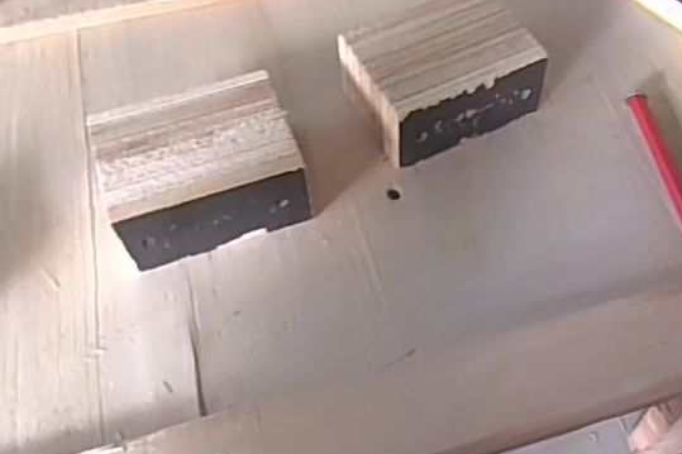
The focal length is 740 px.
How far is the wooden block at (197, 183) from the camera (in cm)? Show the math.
Edges: (101, 197), (295, 138)
Physical size ≈ 13.5 cm
Apparent size = √((295 - 101)² + (197 - 138)²) = 203 px
Distance from the camera = focal length · physical size / apparent size = 740 · 13.5 / 203 = 49.2 cm
